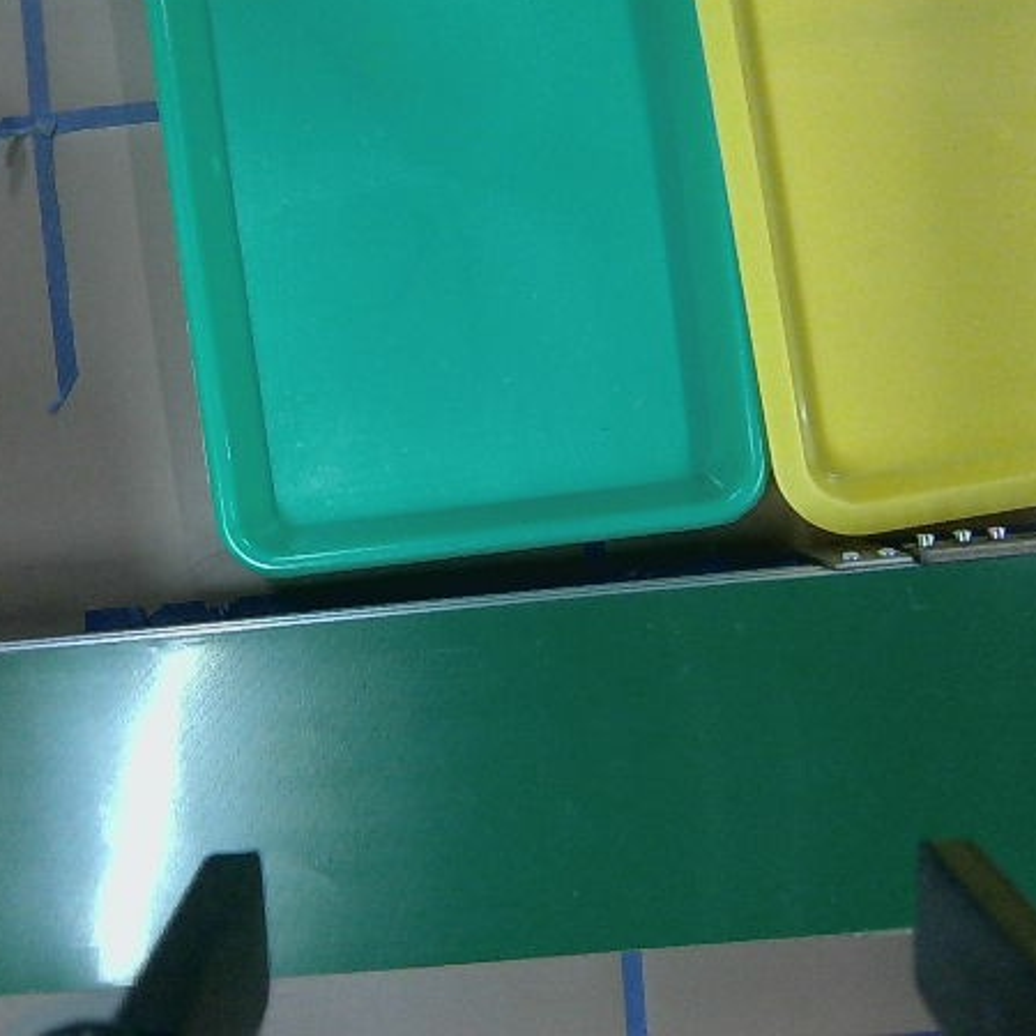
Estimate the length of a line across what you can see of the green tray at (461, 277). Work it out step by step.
Physical size ≈ 24.5 cm
Opposite edges: (183, 259), (724, 190)
Size in the image = √((724 − 183)² + (259 − 190)²) = 545 px
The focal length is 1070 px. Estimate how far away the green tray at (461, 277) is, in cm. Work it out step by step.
Depth = focal length × physical size / size in the image = 1070 × 24.5 / 545 = 48.1 cm
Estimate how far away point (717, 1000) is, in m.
0.52
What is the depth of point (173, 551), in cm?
51.6
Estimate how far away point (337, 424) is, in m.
0.50
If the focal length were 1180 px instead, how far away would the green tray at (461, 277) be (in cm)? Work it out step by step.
Depth = focal length × physical size / size in the image = 1180 × 24.5 / 545 = 53.0 cm
